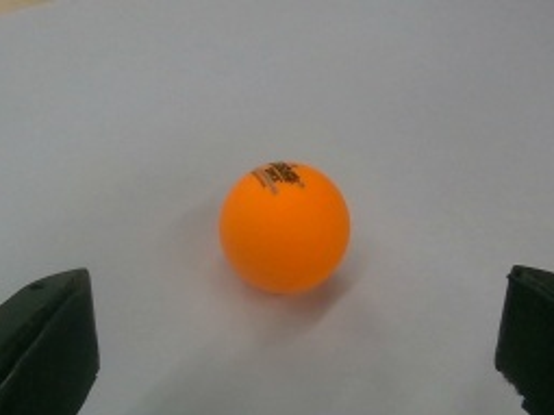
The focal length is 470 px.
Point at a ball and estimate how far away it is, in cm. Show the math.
Pixel: (285, 227)
Endpoints: (285, 161), (285, 294)
Apparent size = 294 - 161 = 133 px
True size ~ 3.9 cm
Distance from the camera = focal length * true size / apparent size = 470 * 3.9 / 133 = 13.8 cm
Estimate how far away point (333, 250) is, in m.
0.136
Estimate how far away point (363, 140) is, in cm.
21.0
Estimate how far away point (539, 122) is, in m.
0.231
